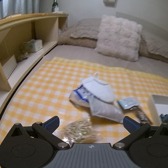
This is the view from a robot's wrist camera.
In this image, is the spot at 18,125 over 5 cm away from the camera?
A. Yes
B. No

A

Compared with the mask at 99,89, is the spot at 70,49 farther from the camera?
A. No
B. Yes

B

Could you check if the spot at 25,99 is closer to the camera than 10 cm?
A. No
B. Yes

A

